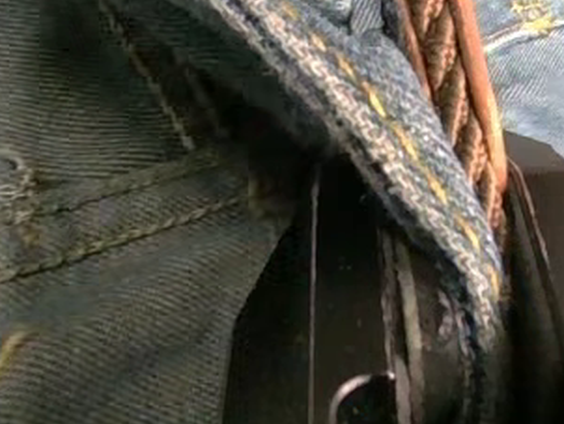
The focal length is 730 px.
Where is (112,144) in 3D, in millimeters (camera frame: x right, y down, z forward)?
(-25, -10, 113)

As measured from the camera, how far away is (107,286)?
104 mm

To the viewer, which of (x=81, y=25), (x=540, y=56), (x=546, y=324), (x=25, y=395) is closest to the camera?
(x=546, y=324)

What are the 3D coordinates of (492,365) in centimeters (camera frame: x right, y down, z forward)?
(1.8, 1.3, 6.2)

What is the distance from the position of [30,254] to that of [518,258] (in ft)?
0.215

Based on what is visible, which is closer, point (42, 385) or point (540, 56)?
point (42, 385)

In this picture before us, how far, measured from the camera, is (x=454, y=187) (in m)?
0.064

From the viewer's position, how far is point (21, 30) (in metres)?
0.113

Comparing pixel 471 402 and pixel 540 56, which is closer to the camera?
pixel 471 402

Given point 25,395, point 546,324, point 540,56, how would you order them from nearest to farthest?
point 546,324
point 25,395
point 540,56

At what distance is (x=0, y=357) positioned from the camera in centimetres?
9.5

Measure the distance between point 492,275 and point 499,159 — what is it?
0.013 metres

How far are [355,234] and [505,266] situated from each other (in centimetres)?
1.4

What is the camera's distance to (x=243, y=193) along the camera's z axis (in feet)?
0.388

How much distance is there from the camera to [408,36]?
7.0cm

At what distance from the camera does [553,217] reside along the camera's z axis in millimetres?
66

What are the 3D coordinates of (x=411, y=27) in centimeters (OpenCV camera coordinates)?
(1.3, -1.8, 7.0)

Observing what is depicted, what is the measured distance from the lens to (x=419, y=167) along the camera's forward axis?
0.209ft

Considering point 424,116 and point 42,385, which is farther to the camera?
point 42,385

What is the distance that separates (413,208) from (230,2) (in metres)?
0.025

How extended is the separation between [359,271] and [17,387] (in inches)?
2.04

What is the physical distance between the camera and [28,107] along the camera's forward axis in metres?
0.110

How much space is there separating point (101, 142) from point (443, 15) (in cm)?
6.0
